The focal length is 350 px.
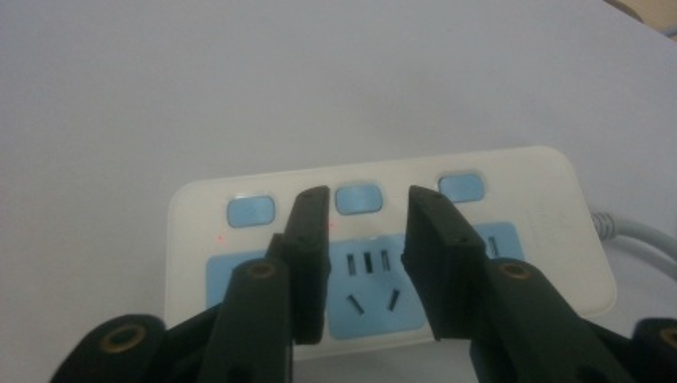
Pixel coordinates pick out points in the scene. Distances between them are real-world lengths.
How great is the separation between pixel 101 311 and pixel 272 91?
0.131m

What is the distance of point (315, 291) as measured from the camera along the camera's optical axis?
7.4 centimetres

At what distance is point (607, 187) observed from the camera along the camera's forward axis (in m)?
0.174

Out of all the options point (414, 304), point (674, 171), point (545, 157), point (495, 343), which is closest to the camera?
point (495, 343)

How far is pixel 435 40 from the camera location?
202 mm

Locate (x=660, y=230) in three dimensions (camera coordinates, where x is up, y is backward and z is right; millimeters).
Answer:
(-19, -167, 157)

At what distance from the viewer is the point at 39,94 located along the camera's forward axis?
0.183 metres

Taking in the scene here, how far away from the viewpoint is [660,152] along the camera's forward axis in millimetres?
182

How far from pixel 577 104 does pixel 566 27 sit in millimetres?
54

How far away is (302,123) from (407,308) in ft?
0.347

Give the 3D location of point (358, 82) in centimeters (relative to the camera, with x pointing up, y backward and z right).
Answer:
(6.0, -19.1, 1.1)

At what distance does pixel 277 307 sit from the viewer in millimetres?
59

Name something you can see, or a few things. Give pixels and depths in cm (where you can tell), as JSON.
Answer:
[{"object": "power strip", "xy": [551, 216], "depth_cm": 13.7}, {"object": "grey cable", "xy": [637, 233]}]

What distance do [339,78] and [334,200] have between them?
0.281 feet

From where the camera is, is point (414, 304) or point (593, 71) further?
point (593, 71)

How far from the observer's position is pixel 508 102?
19.0 centimetres

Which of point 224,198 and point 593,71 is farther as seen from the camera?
point 593,71

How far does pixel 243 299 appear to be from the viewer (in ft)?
0.200
